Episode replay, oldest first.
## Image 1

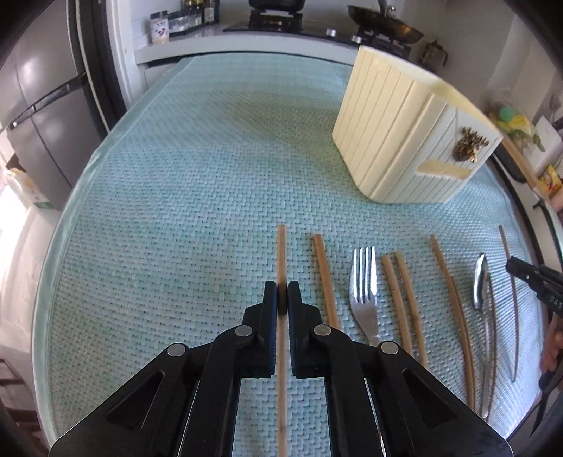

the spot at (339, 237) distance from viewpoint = 17.6 centimetres
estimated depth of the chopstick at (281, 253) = 14.8 centimetres
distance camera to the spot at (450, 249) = 18.2 centimetres
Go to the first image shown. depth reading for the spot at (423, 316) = 14.5 centimetres
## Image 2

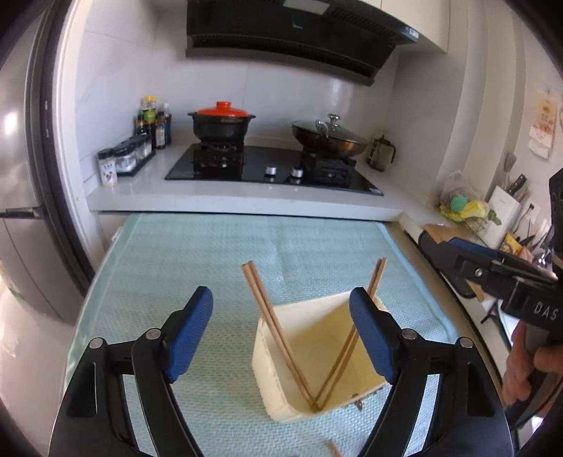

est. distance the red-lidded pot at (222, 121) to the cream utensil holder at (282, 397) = 71.6 centimetres
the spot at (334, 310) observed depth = 26.3 centimetres
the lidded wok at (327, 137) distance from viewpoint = 65.2 centimetres
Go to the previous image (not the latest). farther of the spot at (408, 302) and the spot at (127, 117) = The spot at (127, 117)
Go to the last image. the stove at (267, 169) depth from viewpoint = 65.8 centimetres
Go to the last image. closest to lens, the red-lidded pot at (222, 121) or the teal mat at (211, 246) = The teal mat
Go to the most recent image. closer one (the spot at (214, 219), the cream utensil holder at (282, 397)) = The cream utensil holder at (282, 397)
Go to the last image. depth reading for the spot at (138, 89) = 62.1 centimetres
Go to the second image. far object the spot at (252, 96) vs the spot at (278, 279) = The spot at (252, 96)
